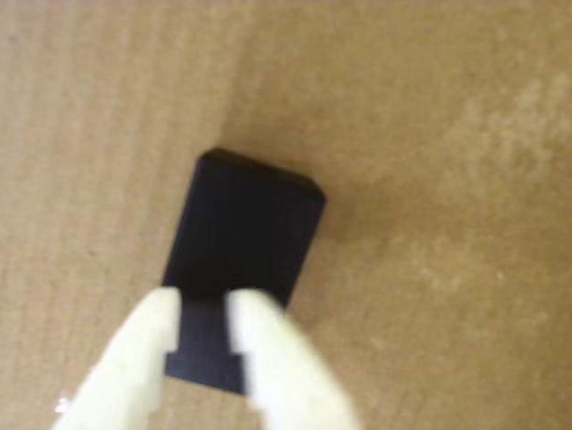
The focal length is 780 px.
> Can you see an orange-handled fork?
nope
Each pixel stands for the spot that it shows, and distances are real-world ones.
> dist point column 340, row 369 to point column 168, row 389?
~3.7 cm
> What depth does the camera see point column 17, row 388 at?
~16.3 cm
